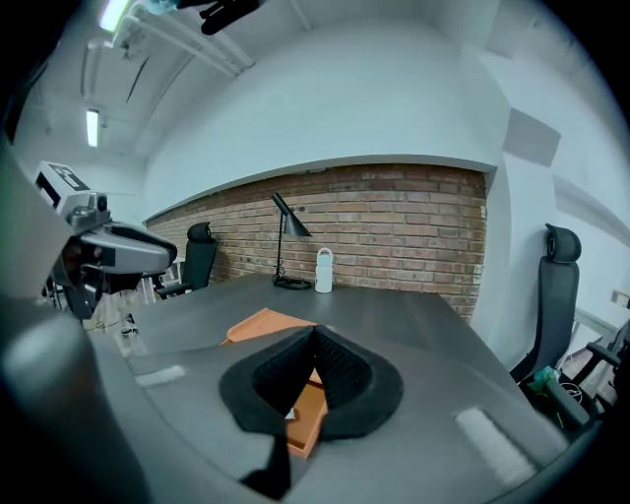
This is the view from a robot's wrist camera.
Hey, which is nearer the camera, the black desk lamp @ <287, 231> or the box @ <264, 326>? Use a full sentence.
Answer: Out of the black desk lamp @ <287, 231> and the box @ <264, 326>, closest to the camera is the box.
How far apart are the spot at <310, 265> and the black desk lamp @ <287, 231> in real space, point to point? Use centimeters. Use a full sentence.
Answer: Taking depth into account, the spot at <310, 265> and the black desk lamp @ <287, 231> are 28 centimeters apart.
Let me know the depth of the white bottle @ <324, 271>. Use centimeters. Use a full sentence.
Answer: The camera sees the white bottle @ <324, 271> at a depth of 73 centimeters.
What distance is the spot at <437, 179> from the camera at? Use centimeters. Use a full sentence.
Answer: From the lens, the spot at <437, 179> is about 61 centimeters away.
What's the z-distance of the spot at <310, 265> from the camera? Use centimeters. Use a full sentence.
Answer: The camera is separated from the spot at <310, 265> by 93 centimeters.
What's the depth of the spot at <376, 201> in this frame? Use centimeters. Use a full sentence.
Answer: The range from the camera to the spot at <376, 201> is 75 centimeters.
